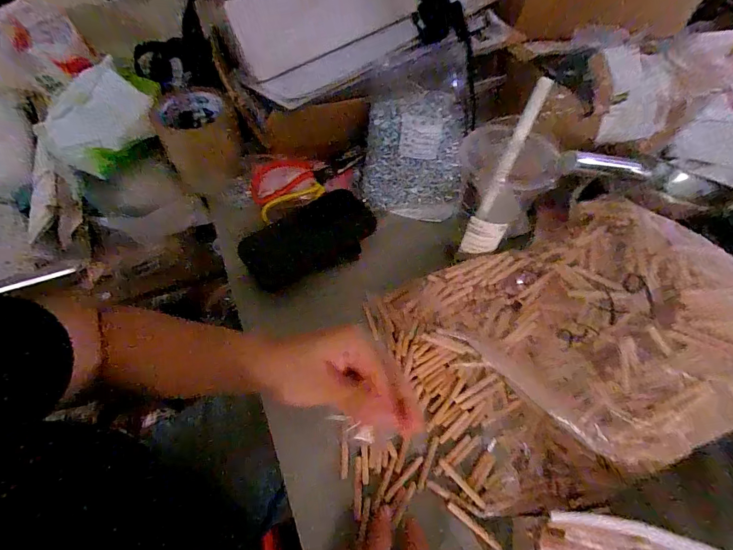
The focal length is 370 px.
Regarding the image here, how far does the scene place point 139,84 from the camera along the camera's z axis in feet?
1.483

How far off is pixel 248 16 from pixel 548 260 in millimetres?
463

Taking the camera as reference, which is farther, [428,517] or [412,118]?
[412,118]

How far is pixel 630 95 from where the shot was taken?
1.337 ft

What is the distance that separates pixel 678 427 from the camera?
0.978 ft

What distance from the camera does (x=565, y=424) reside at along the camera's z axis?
34.3cm

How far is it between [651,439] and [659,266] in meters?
0.147

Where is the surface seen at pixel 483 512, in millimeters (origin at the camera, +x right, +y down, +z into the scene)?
(100, 204, 315)

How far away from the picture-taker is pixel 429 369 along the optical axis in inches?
14.66

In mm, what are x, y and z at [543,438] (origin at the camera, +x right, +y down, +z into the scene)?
(165, 153, 343)

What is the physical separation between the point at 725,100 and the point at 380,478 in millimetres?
843

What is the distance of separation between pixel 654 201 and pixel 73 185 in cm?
66.7

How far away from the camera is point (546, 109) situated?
44.3 centimetres

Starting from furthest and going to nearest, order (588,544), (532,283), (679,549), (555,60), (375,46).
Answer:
(375,46)
(555,60)
(532,283)
(588,544)
(679,549)

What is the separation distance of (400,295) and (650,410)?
24.4 centimetres

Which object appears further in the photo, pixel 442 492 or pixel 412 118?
pixel 412 118

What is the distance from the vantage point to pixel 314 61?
0.494 metres

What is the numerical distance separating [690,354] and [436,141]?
31.0 centimetres

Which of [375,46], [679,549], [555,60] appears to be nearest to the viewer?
[679,549]

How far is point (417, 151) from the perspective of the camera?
0.428 m

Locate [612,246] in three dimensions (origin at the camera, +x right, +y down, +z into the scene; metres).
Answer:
(0.235, -0.028, 0.350)

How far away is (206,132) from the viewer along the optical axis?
0.470 meters

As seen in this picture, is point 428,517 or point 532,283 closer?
point 428,517
